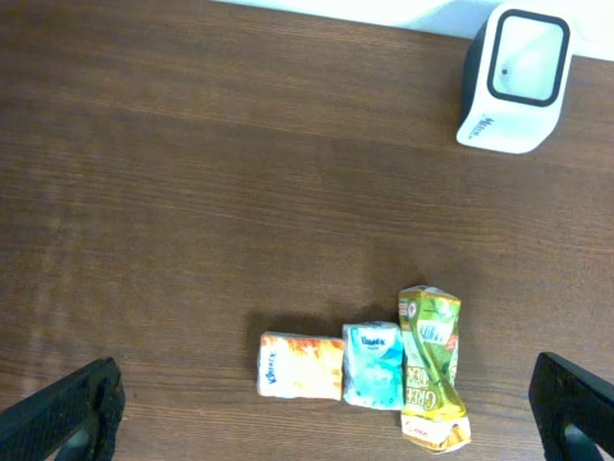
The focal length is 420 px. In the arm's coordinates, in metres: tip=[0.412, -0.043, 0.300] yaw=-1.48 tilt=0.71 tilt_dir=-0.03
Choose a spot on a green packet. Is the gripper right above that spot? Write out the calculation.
Green packet: at (435, 415)
Where the gripper would land: (297, 348)
Error right in the picture ≈ 0.117 m
Error up in the picture ≈ -0.054 m
Picture right, in the arm's axes = (cos(yaw), sin(yaw)) = (cos(-1.48), sin(-1.48)) = (0.091, -0.996)
Picture up, in the arm's axes = (-sin(yaw), cos(yaw)) = (0.996, 0.091)
Move = error right × picture right + error up × picture up = 0.117 × (0.091, -0.996) + (-0.054) × (0.996, 0.091) = (-0.043, -0.121) m
Goal = tip + move = (0.412, -0.043) + (-0.043, -0.121) = (0.369, -0.164) m
Length of the move = √((-0.043)² + (-0.121)²) = 0.128 m
Lined up (within 0.02 m)? 0.128 ≥ 0.02, so no
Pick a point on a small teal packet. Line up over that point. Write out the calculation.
Small teal packet: at (372, 360)
Where the gripper would land: (297, 348)
Error right in the picture ≈ 0.066 m
Error up in the picture ≈ -0.010 m
Picture right, in the arm's axes = (cos(yaw), sin(yaw)) = (cos(-1.48), sin(-1.48)) = (0.091, -0.996)
Picture up, in the arm's axes = (-sin(yaw), cos(yaw)) = (0.996, 0.091)
Move = error right × picture right + error up × picture up = 0.066 × (0.091, -0.996) + (-0.010) × (0.996, 0.091) = (-0.004, -0.067) m
Goal = tip + move = (0.412, -0.043) + (-0.004, -0.067) = (0.408, -0.110) m
Length of the move = √((-0.004)² + (-0.067)²) = 0.067 m
Already lined up (within 0.02 m)? 0.067 ≥ 0.02, so no
